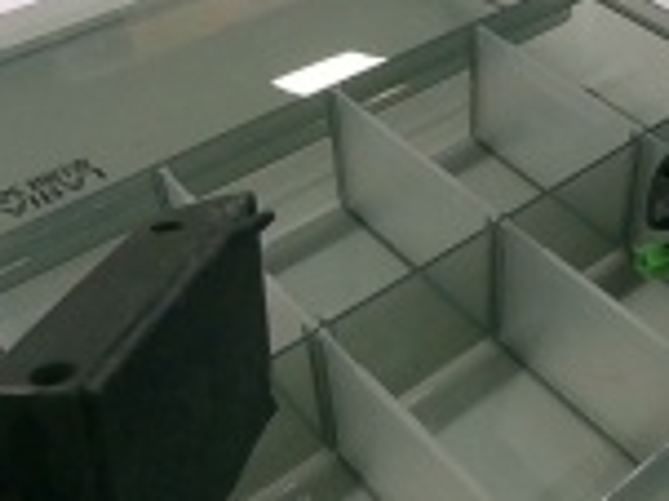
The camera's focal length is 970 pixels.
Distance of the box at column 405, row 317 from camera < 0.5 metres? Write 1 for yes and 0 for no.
1
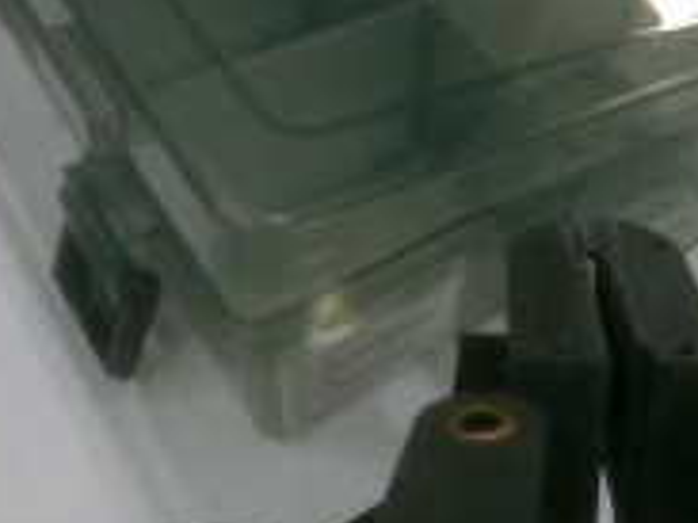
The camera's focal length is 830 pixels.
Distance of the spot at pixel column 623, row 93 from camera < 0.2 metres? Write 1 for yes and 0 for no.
1
